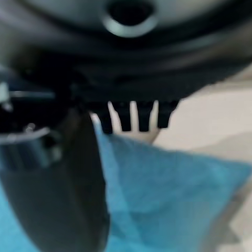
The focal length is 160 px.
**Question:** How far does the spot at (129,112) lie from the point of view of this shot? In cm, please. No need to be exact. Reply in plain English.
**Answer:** The camera sees the spot at (129,112) at a depth of 11 cm.

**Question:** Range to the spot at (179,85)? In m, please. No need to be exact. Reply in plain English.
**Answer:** The spot at (179,85) sits 0.06 m from the camera.

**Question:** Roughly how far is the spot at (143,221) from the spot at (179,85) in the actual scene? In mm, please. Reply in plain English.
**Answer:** The direct distance between the spot at (143,221) and the spot at (179,85) works out to 121 mm.

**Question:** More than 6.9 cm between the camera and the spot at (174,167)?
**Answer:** yes

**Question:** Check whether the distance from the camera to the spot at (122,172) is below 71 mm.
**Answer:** no

